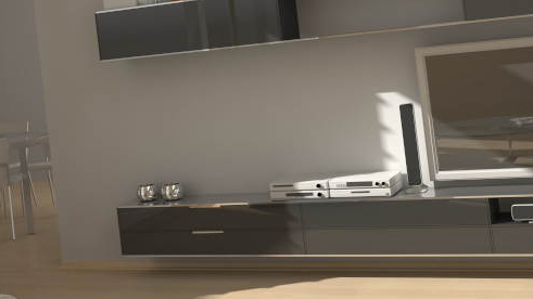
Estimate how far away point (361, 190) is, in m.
5.338
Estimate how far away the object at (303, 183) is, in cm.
551.4
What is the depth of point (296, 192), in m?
5.487
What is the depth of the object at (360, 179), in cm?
535.8
